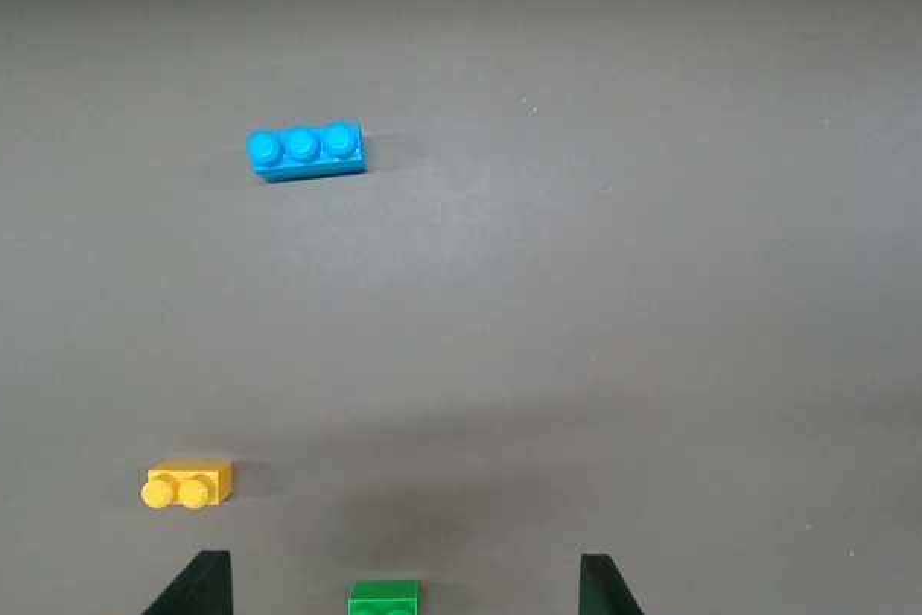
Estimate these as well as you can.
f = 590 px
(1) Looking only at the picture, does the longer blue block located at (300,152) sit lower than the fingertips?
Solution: No.
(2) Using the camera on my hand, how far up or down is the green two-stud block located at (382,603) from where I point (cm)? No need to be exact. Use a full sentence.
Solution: The up/down offset of the green two-stud block located at (382,603) from the tool axis, in the gripper's own frame, is 21 centimetres down.
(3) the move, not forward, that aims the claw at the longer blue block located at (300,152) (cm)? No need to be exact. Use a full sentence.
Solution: Pointing the fingers straight at the longer blue block located at (300,152) calls for a shift of 11 centimetres left and 19 centimetres up.
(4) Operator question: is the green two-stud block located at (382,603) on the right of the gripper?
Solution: no
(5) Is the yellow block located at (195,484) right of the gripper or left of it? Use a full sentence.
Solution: In the photo, the yellow block located at (195,484) is found to the left of the gripper.
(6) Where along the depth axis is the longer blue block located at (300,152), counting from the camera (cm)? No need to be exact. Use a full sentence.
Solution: Seen from the camera, the longer blue block located at (300,152) lies at a depth of 49 centimetres.
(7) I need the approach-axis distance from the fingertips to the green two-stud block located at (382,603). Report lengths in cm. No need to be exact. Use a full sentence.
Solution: Only counting the approach direction, the green two-stud block located at (382,603) is forward of the fingertip plane by 35 centimetres.
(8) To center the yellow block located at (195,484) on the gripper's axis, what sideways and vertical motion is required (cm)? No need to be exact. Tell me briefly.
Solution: The gripper should go 21 centimetres left and 9 centimetres down.
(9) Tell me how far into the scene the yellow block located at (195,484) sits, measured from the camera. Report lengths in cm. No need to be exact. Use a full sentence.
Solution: The picture puts the yellow block located at (195,484) at a depth of 51 centimetres.
